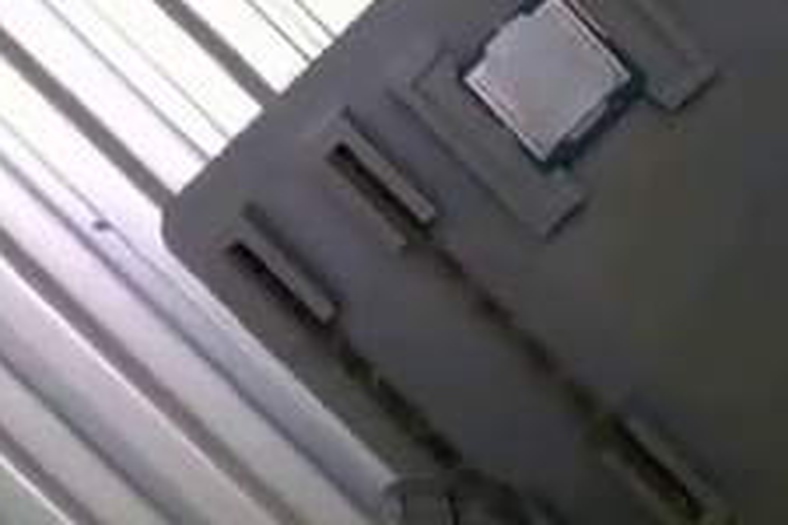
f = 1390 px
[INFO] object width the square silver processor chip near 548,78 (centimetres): 3
